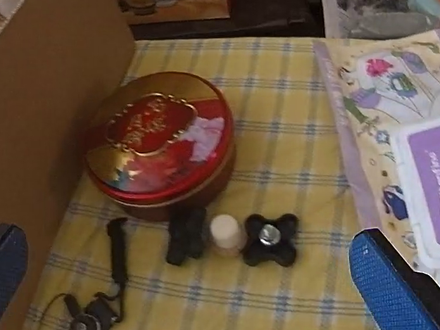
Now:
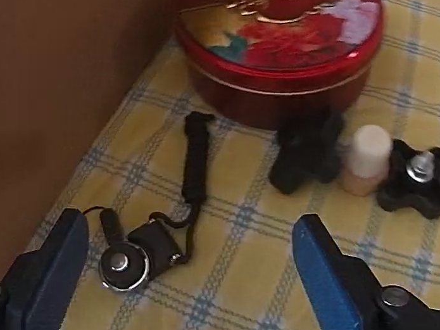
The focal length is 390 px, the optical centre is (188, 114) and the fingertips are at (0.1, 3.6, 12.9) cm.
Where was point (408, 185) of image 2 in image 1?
[261, 248]
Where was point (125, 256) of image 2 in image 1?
[84, 323]
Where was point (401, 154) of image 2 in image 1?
[255, 226]
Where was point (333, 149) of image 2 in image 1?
[199, 235]
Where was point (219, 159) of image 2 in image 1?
[133, 249]
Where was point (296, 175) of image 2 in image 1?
[178, 257]
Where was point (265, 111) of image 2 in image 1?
[154, 213]
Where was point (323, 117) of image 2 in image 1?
[187, 215]
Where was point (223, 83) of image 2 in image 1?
[120, 202]
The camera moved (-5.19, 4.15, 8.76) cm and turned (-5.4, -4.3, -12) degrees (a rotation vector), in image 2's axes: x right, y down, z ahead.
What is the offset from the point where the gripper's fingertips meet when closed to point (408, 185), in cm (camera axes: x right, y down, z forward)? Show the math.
Match in image 1: (261, 248)
Lens distortion: too large to triangulate
Depth ≈ 15.6 cm
Right of the camera ≈ 10.1 cm
Down from the camera ≈ 3.3 cm
From the fingertips = (right, down, depth) - fingertips = (10.1, 3.3, 15.6) - (0.1, 3.6, 12.9) = (10.0, -0.3, 2.7) cm
Would the fingertips close on that exact spot? no
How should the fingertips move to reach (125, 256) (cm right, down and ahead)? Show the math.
Match in image 1: (84, 323)
Lens distortion: too large to triangulate
Depth ≈ 16.2 cm
Right of the camera ≈ -2.8 cm
Down from the camera ≈ 6.2 cm
From the fingertips = (right, down, depth) - fingertips = (-2.8, 6.2, 16.2) - (0.1, 3.6, 12.9) = (-2.9, 2.6, 3.3) cm
Would the fingertips close on that exact spot? no
